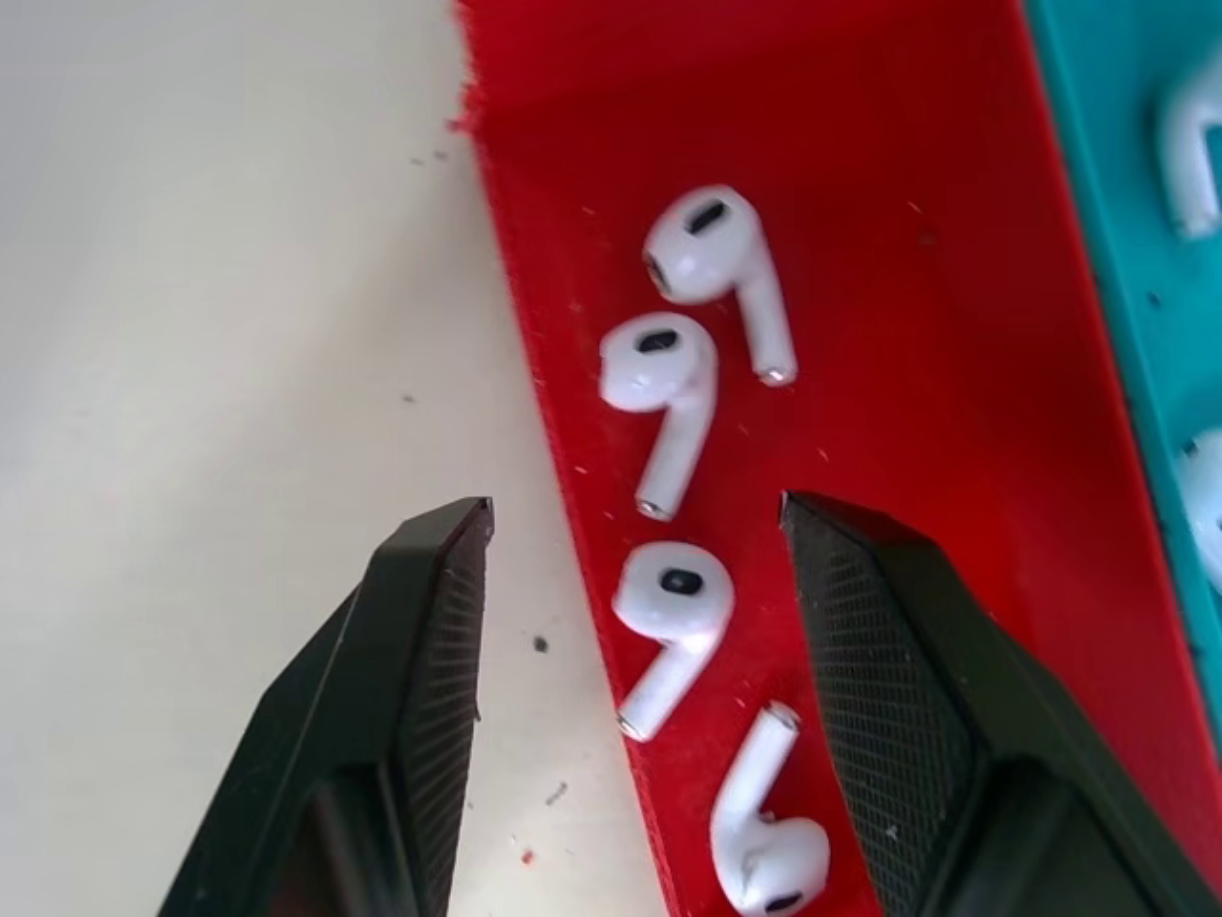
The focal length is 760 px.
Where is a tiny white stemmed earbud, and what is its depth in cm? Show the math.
Position in the image: (676, 591)
Edge pixels: (673, 543), (673, 709)
Apparent size = 709 - 543 = 166 px
Physical size: about 2.8 cm
Distance = focal length * physical size / apparent size = 760 * 2.8 / 166 = 12.8 cm
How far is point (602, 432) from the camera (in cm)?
13.6
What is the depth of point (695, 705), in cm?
13.4
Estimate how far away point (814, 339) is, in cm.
13.7
